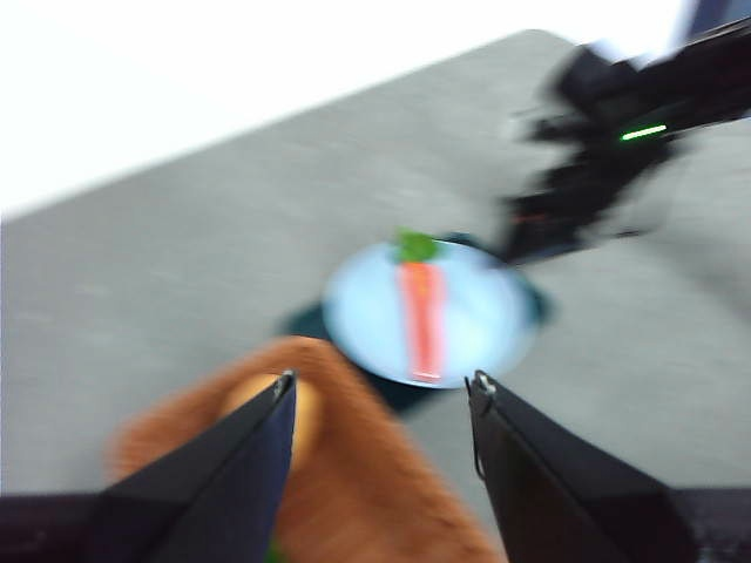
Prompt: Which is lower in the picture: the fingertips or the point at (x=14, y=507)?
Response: In the picture, the point at (x=14, y=507) appears lower than the fingertips.

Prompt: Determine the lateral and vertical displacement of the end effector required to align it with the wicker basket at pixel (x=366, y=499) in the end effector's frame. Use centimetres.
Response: It's 1.5 cm to the left and 25.1 cm down.

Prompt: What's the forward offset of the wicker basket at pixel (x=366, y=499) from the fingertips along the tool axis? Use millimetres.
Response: Still 236 mm.

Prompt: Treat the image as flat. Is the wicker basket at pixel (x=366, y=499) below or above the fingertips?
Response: In the image, the wicker basket at pixel (x=366, y=499) is below the fingertips.

